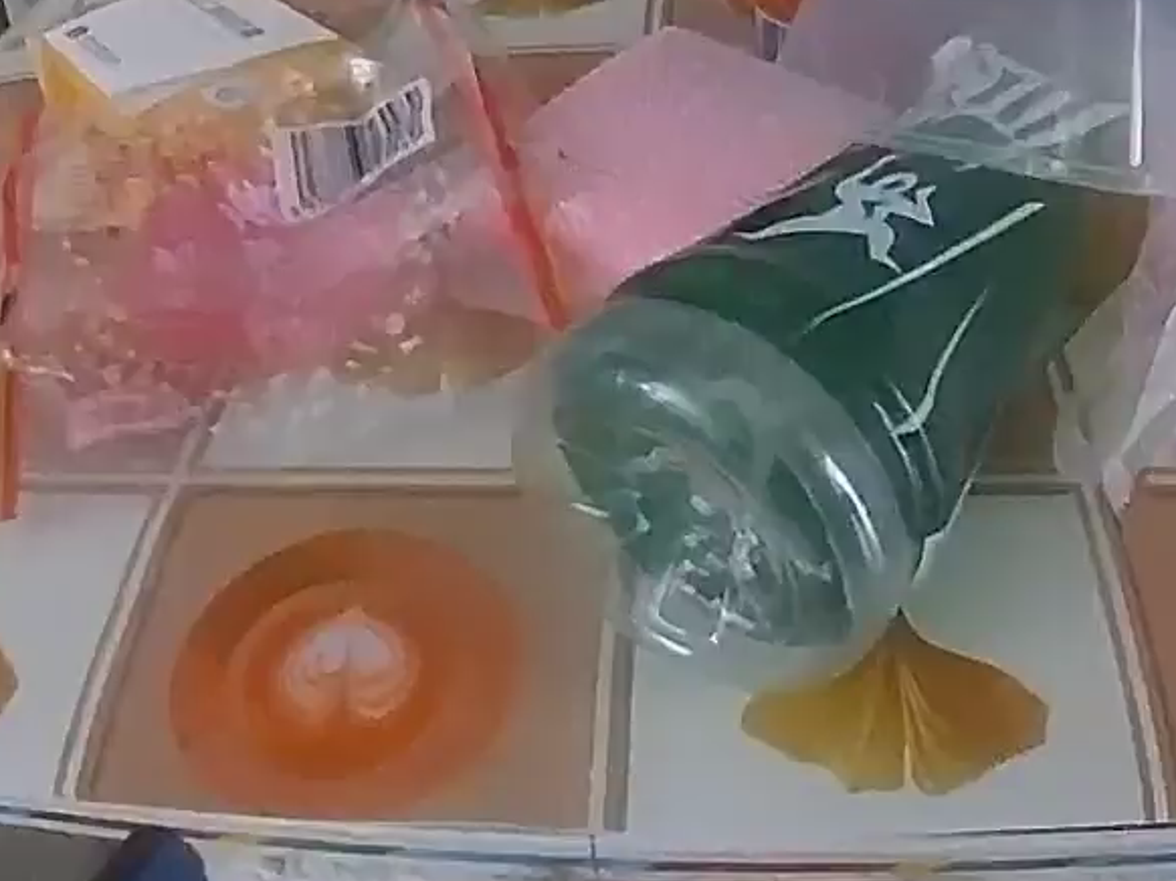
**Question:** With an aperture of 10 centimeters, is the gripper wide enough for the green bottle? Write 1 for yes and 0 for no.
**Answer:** 1

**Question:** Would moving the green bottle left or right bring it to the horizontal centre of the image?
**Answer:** Left

